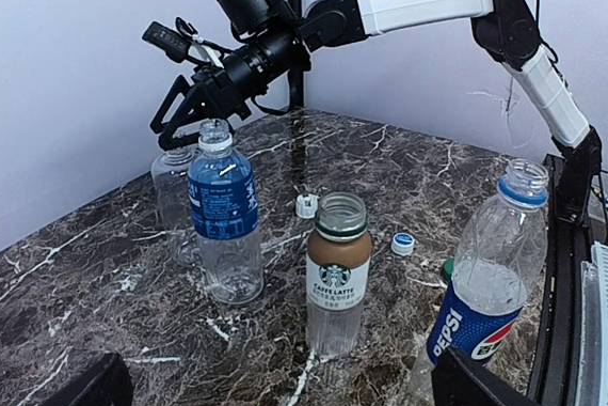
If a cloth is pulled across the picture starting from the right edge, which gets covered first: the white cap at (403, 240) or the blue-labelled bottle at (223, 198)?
The white cap

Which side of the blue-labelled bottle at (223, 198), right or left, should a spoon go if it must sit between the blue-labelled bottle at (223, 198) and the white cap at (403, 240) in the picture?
Right

